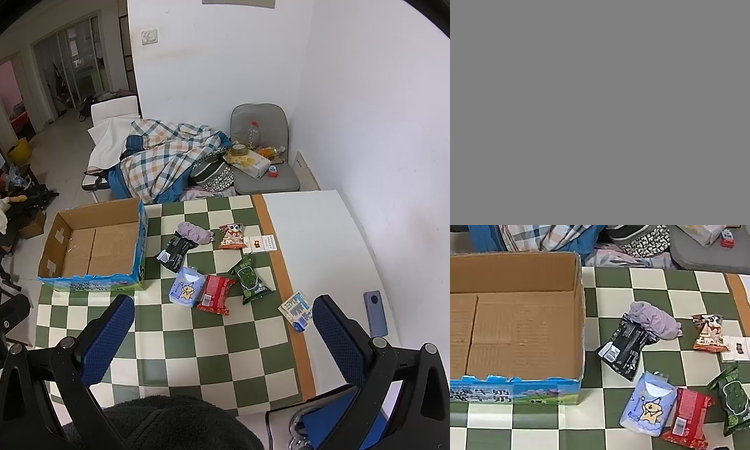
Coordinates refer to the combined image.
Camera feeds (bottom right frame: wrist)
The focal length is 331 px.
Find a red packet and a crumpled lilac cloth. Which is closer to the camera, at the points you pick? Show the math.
Red packet: at (688, 426), depth ≈ 51.5 cm
Crumpled lilac cloth: at (653, 316), depth ≈ 60.1 cm
Compare the depths: 51.5 < 60.1
Closer to the camera: red packet
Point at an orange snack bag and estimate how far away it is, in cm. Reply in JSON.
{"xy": [709, 330], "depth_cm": 59.0}
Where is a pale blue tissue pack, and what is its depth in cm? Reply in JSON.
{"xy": [647, 409], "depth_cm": 53.1}
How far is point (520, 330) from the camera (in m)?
0.617
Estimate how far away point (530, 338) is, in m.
0.611
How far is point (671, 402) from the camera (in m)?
0.534
